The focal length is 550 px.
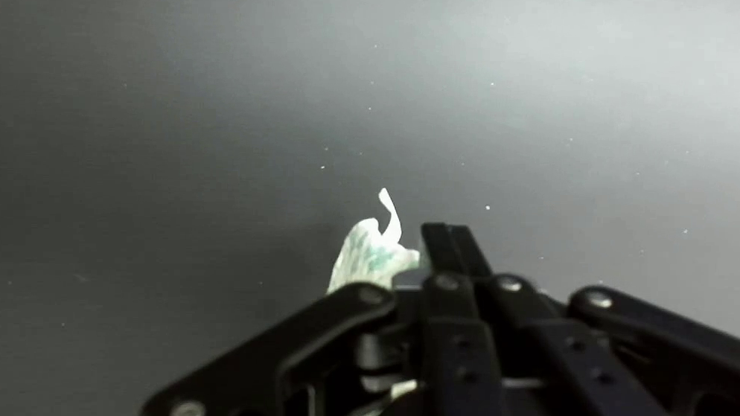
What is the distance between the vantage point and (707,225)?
40.2cm

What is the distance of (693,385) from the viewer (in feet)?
0.352

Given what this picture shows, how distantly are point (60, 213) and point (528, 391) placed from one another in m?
0.376

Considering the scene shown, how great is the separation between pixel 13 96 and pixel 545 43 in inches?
14.42

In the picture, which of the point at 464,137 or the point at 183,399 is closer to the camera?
the point at 183,399

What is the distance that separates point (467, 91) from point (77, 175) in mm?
278

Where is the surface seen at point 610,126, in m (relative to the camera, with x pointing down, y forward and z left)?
(-0.057, 0.387, -0.168)

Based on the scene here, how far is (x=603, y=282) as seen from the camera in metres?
0.405

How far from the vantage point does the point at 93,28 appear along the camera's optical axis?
36.1 centimetres

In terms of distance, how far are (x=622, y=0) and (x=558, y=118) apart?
0.289 feet

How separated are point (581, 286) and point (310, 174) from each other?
8.39 inches

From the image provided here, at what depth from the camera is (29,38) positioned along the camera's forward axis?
36.0 centimetres

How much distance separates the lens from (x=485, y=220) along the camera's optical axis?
394 millimetres

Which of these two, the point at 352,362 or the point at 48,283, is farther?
the point at 48,283

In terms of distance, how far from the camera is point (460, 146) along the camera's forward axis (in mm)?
385

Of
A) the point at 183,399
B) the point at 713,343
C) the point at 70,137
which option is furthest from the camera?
the point at 70,137

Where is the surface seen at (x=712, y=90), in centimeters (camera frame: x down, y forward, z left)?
(-8.2, 38.7, -23.6)

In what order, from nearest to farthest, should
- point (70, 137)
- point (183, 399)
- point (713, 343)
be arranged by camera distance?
point (183, 399), point (713, 343), point (70, 137)

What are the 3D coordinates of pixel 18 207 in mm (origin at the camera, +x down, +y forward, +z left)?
(-1, 377, 249)

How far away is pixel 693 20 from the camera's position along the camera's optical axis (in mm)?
379

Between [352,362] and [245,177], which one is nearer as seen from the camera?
[352,362]

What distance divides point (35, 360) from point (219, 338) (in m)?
0.137

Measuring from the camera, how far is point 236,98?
373mm
